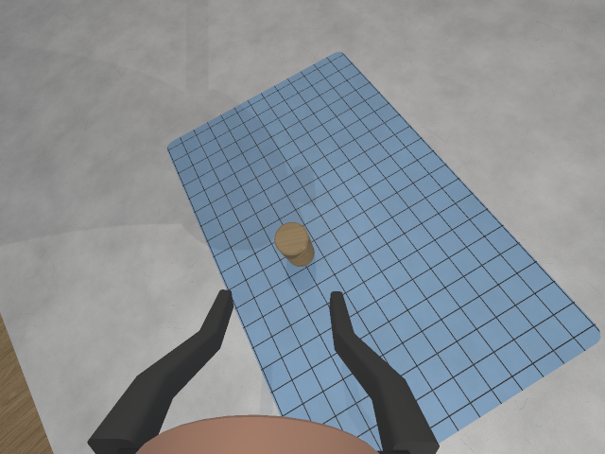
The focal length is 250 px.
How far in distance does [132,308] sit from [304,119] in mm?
296

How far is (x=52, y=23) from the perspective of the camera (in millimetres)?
470

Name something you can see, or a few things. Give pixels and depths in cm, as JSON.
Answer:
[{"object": "cylinder", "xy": [294, 244], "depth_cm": 21.1}]

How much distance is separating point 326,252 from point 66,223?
1.083 ft

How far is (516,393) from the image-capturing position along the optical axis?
0.207 meters

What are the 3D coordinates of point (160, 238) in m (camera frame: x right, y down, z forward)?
(-0.166, 0.014, 0.297)

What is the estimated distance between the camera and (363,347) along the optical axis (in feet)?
0.374

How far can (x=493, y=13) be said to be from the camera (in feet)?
1.102

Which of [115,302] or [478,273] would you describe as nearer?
[478,273]

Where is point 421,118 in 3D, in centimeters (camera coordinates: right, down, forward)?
(14.0, -12.8, 30.1)

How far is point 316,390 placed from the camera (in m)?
0.227

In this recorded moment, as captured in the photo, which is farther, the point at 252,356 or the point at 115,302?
the point at 115,302

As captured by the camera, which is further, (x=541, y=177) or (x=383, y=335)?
(x=541, y=177)

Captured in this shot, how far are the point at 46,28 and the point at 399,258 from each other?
721mm

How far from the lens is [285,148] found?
1.026 feet

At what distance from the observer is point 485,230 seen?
251 millimetres

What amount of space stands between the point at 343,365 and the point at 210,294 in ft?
0.491

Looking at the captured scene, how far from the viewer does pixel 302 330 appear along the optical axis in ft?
0.802
